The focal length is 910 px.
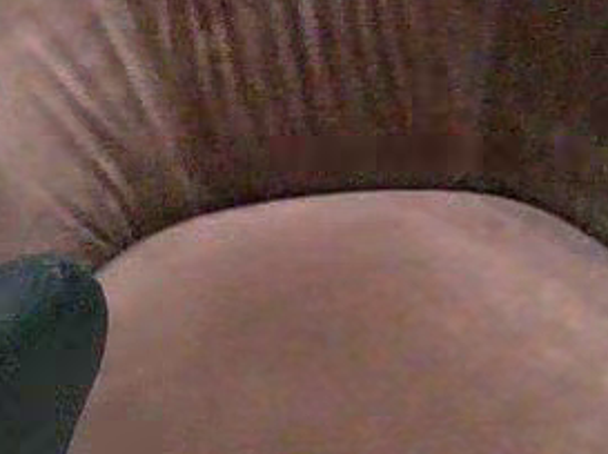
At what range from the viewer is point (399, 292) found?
78.9 cm

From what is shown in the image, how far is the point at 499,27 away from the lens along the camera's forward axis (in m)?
0.882

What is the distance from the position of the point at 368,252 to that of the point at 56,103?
0.346 metres

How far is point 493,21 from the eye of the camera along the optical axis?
0.884 metres

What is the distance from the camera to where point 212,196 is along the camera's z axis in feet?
3.321

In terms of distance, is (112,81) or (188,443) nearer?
(188,443)

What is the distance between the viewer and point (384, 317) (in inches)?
29.95

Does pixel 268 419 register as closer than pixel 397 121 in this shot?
Yes

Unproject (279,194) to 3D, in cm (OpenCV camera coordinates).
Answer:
(-2.8, -3.5, 100.7)

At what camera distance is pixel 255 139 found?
982mm

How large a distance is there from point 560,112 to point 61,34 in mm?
494

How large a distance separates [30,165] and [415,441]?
478mm

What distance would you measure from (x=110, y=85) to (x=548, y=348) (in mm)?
515

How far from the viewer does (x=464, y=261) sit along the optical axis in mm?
827

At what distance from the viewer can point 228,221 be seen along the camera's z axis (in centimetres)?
97.4

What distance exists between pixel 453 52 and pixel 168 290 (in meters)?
0.365

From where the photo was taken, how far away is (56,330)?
0.291 ft

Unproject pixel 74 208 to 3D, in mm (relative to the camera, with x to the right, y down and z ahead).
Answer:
(-234, -19, 933)

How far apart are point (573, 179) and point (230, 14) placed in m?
0.384

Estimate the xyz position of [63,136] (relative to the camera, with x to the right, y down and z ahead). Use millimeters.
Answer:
(-241, -90, 919)

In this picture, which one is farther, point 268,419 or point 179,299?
point 179,299
